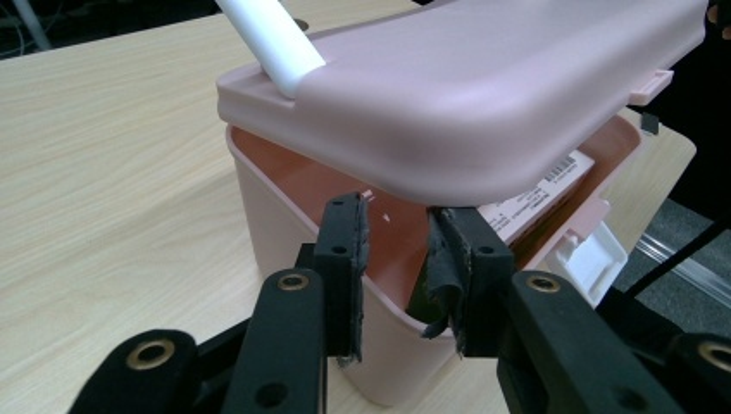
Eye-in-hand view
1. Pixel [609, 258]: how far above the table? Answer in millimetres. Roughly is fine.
100 millimetres
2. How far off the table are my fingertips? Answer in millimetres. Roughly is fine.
162 millimetres
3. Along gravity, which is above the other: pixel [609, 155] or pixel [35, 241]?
Pixel [609, 155]
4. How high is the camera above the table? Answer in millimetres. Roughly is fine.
249 millimetres
